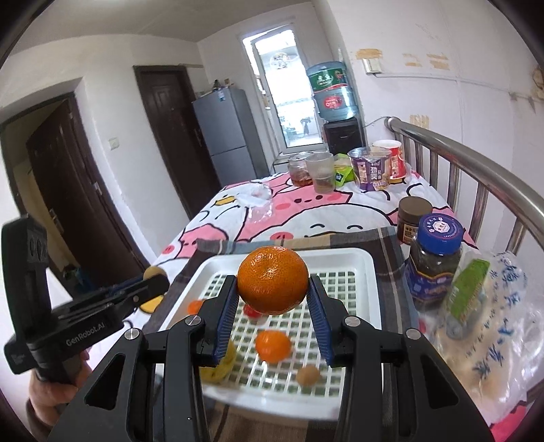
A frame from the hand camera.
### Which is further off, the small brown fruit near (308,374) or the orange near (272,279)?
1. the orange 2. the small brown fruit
2

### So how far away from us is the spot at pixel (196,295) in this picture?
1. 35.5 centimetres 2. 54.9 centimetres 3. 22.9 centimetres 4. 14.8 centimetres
1

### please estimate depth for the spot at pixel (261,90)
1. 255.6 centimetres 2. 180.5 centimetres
1

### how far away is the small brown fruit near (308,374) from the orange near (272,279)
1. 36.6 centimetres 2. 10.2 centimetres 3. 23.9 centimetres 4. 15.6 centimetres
4

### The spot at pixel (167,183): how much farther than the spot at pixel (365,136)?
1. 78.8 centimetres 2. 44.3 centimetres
1

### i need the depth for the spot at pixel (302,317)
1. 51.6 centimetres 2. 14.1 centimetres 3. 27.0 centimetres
3

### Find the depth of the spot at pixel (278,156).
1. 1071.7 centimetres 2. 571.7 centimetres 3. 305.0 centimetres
3

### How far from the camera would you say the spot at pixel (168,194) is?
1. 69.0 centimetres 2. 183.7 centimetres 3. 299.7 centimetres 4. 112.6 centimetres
2

